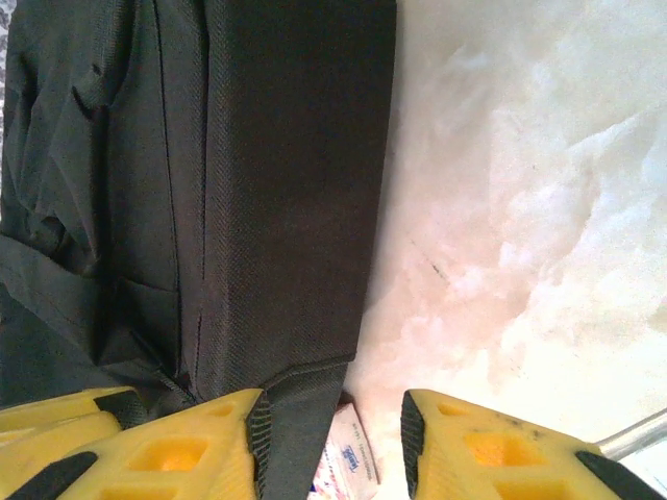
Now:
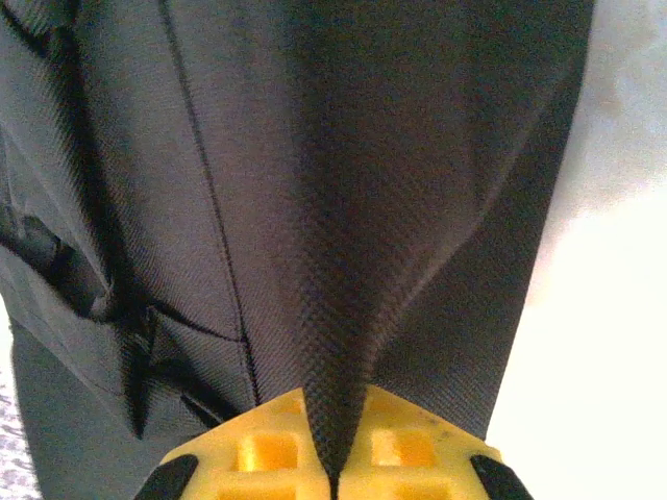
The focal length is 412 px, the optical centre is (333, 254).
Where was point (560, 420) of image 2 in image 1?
[387, 338]
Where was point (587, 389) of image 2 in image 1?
[397, 313]
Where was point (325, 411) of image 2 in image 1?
on the gripper
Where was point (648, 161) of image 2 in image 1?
[407, 179]
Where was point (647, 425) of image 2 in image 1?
[423, 327]
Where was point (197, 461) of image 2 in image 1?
on the gripper
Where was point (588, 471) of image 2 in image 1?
[402, 369]
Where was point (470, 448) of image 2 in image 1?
on the gripper
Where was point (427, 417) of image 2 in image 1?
on the gripper
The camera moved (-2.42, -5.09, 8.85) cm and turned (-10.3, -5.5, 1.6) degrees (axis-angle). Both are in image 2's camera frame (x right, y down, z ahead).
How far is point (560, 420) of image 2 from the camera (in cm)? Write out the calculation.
Match in image 1: (387, 338)
Lens distortion: small
Without the rotation = (387, 338) rotated by (10.3, 5.5, -1.6) degrees = (428, 261)
Disparity in y = 261 − 420 = -159 px
Pixels from centre = 261 − 254 = 7 px
Depth = (focal length × move down − pixels from centre × move ahead) ÷ disparity = (412 × (-5.09) − 7 × 8.85) ÷ (-159) = (-2097.08 − 61.95) ÷ (-159) = -2159.03 ÷ (-159) = 13.6 cm
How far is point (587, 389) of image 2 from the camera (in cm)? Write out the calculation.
Match in image 1: (397, 313)
Lens distortion: small
Without the rotation = (397, 313) rotated by (10.3, 5.5, -1.6) degrees = (438, 237)
Disparity in y = 237 − 389 = -152 px
Pixels from centre = 237 − 254 = -17 px
Depth = (focal length × move down − pixels from centre × move ahead) ÷ disparity = (412 × (-5.09) − (-17) × 8.85) ÷ (-152) = (-2097.08 − (-150.45)) ÷ (-152) = -1946.63 ÷ (-152) = 12.8 cm
